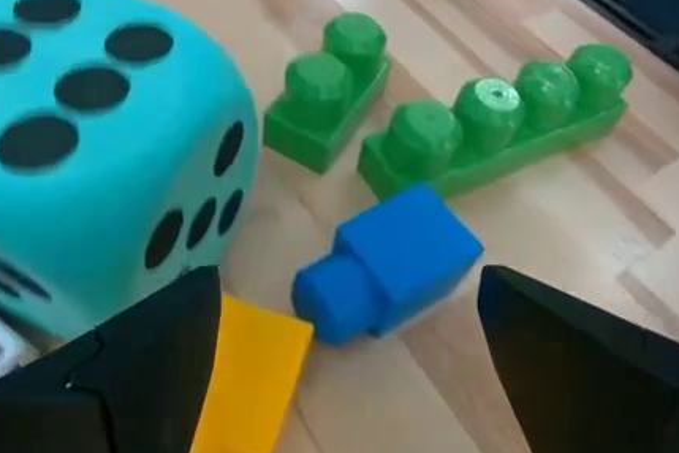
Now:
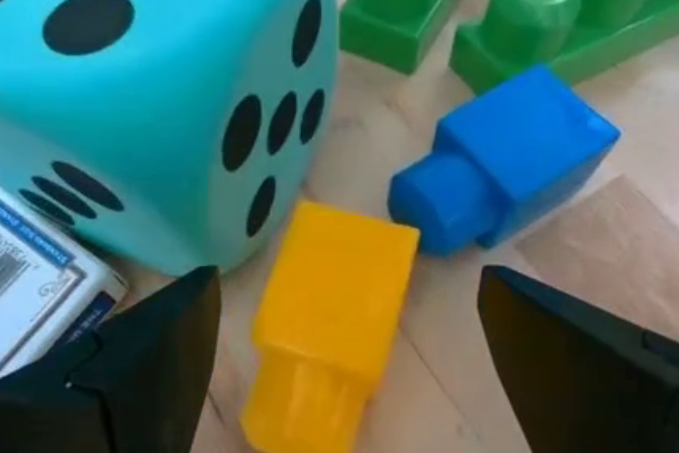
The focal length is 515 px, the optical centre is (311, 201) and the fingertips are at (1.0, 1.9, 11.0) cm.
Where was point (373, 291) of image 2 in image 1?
[268, 379]
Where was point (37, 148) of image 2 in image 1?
out of view
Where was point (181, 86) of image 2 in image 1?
[113, 203]
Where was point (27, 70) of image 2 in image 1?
out of view
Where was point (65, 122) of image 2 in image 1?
[3, 225]
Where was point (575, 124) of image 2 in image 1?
[449, 239]
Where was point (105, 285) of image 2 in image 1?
[20, 359]
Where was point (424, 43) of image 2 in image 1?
[336, 149]
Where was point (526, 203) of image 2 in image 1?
[405, 302]
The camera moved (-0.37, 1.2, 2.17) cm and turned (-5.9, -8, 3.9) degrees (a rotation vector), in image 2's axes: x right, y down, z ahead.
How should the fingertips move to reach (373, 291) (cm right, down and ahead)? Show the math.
Same point in image 1: (268, 379)
Lens distortion: small
With the camera's turn undone = (268, 379) rotated by (5.9, 8, -3.9) degrees = (350, 321)
Parallax in y = 321 - 291 = 30 px
Pixels from centre = 321 - 201 = 120 px
Depth = (focal length · move down - pixels from centre · move ahead) / parallax = (515 · 1.2 - 120 · 2.17) / 30 = (618 - 260.4) / 30 = 357.6 / 30 = 11.9 cm
Right of the camera = (x - centre x) · depth / focal length = (373 - 311) · 11.9 / 515 = 1.4 cm
Down from the camera = (y - centre y) · depth / focal length = (291 - 201) · 11.9 / 515 = 2.1 cm
From the fingertips = (right, down, depth) - fingertips = (1.4, 2.1, 11.9) - (1.0, 1.9, 11.0) = (0.4, 0.2, 0.9) cm
Is that point where the fingertips would close? maybe
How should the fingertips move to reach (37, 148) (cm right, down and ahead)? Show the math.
Same point in image 1: out of view, so can't triangulate
Depth ≈ 10.1 cm
Right of the camera = (x - centre x) · depth / focal length = (37 - 311) · 10.1 / 515 = -5.4 cm
Down from the camera = (y - centre y) · depth / focal length = (148 - 201) · 10.1 / 515 = -1.0 cm
From the fingertips = (right, down, depth) - fingertips = (-5.4, -1.0, 10.1) - (1.0, 1.9, 11.0) = (-6.4, -2.9, -0.9) cm
Is that point where the fingertips would close? no
